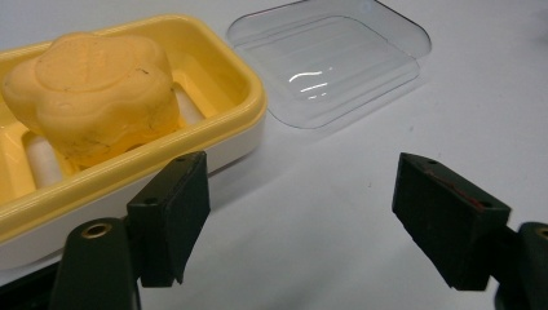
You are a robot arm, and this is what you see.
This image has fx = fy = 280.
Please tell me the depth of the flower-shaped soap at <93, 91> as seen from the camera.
It's roughly 4.1 inches from the lens.
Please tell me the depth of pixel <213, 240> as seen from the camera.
It's roughly 4.8 inches from the lens.
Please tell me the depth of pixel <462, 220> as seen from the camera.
It's roughly 2.7 inches from the lens.
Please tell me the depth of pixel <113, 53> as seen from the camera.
It's roughly 4.6 inches from the lens.
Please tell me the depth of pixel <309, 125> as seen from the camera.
It's roughly 6.5 inches from the lens.
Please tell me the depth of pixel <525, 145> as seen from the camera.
It's roughly 6.8 inches from the lens.
